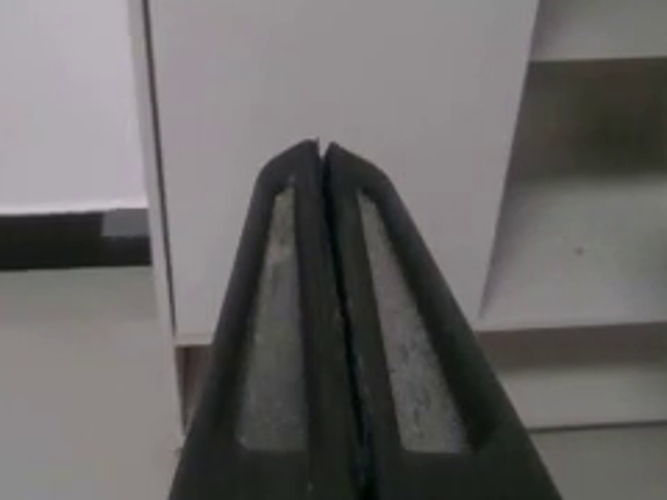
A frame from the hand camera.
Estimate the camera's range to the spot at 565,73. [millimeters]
851

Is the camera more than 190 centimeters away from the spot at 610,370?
No.

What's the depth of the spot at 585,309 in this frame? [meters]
0.729

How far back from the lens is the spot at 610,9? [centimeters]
68.7

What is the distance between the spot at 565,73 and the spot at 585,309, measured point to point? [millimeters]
242

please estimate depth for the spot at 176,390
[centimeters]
69.9

